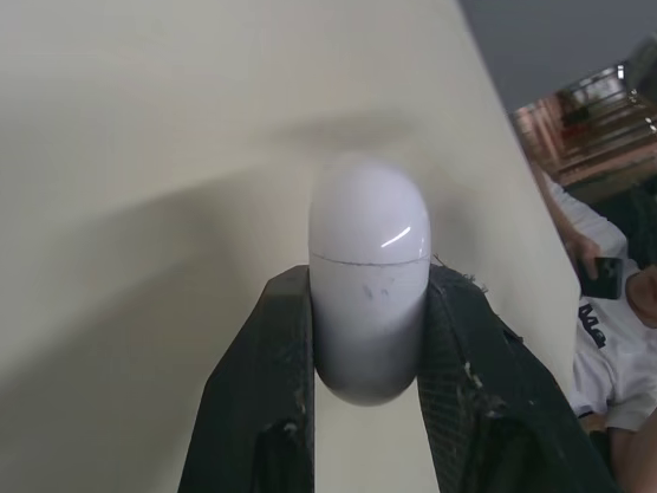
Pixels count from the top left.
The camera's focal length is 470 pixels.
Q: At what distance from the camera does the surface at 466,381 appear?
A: Looks like 2.5 in.
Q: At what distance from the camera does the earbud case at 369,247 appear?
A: Looks like 2.9 in.
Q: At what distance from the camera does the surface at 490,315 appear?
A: Looks like 2.9 in.
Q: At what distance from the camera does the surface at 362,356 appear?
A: Looks like 3.0 in.
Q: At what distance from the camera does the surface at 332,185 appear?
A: Looks like 3.1 in.
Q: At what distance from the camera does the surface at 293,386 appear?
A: Looks like 2.5 in.
